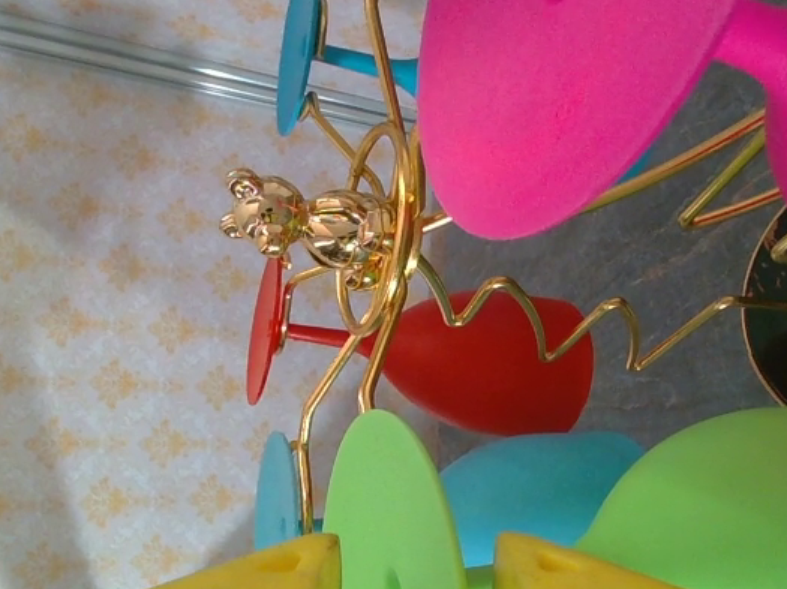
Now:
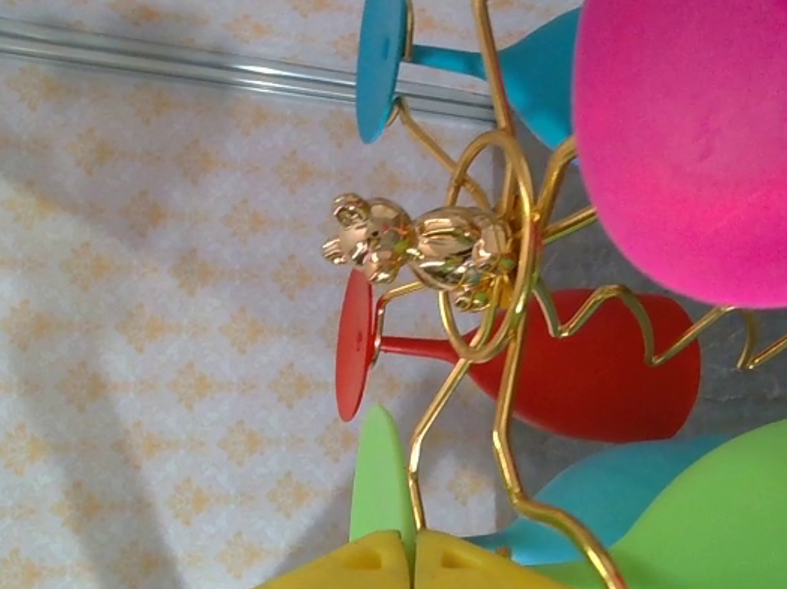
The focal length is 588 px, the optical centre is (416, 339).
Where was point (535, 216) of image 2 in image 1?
[410, 197]
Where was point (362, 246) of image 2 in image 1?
[256, 221]
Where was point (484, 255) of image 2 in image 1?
[369, 234]
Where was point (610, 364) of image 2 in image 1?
[509, 359]
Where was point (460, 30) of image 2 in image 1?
[404, 49]
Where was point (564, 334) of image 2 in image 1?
[458, 324]
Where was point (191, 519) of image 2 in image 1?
[106, 521]
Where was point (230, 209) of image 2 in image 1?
[165, 206]
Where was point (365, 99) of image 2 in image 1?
[283, 93]
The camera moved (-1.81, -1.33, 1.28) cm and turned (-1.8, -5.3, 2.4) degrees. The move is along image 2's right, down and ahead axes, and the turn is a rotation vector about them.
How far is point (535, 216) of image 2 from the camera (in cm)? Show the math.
Match in image 1: (410, 197)
Lens distortion: small
Corrected for the turn = (410, 197) rotated by (1.8, 5.3, -2.4) degrees = (458, 176)
Disparity in x = 458 − 535 = -77 px
Pixels from centre = 458 − 416 = 42 px
Depth = (focal length × move right − pixels from centre × move ahead) ÷ disparity = (588 × (-1.81) − 42 × 1.28) ÷ (-77) = (-1064.28 − 53.76) ÷ (-77) = -1118.04 ÷ (-77) = 14.5 cm
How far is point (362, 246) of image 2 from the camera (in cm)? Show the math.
Match in image 1: (256, 221)
Lens distortion: small
Corrected for the turn = (256, 221) rotated by (1.8, 5.3, -2.4) degrees = (307, 210)
Disparity in x = 307 − 362 = -55 px
Pixels from centre = 307 − 416 = -109 px
Depth = (focal length × move right − pixels from centre × move ahead) ÷ disparity = (588 × (-1.81) − (-109) × 1.28) ÷ (-55) = (-1064.28 − (-139.52)) ÷ (-55) = -924.76 ÷ (-55) = 16.8 cm
